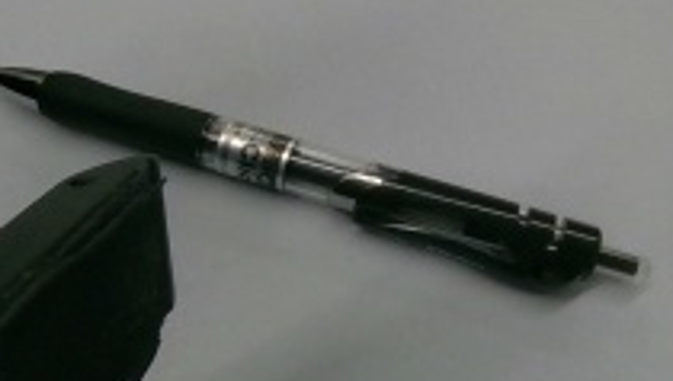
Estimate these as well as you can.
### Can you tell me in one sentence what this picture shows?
A black pen with a clear section in its barrel lies on a plain grey surface, with a dark gripper finger showing at the lower left.

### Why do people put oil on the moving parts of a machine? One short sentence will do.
Oil reduces friction and wear between the moving parts.

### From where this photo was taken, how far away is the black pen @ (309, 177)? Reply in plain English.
It's 14.8 centimetres away.

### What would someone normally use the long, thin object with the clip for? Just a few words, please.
Writing on paper

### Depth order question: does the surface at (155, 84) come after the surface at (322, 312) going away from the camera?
Yes

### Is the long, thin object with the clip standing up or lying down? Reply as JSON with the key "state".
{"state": "lying down"}

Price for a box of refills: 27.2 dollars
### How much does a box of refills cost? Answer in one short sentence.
A box of refills costs 27.2 dollars.

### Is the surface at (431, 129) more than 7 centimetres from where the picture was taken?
Yes

